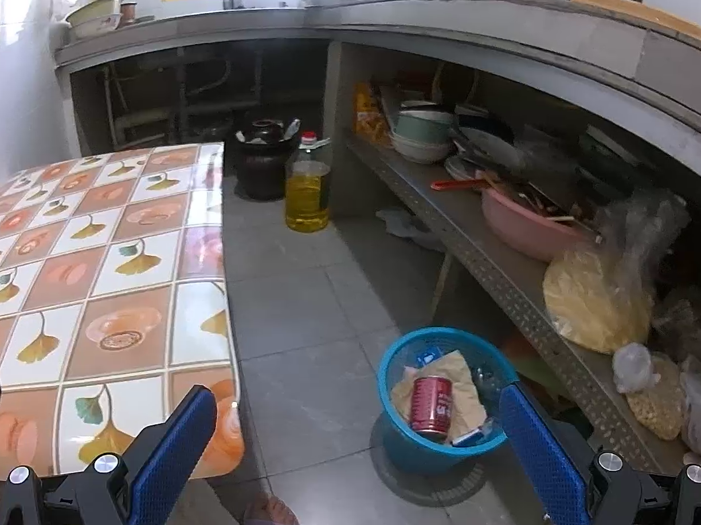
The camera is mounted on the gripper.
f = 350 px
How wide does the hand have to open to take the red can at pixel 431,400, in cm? 6.3 centimeters
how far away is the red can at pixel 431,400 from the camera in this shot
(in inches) 20.2 inches
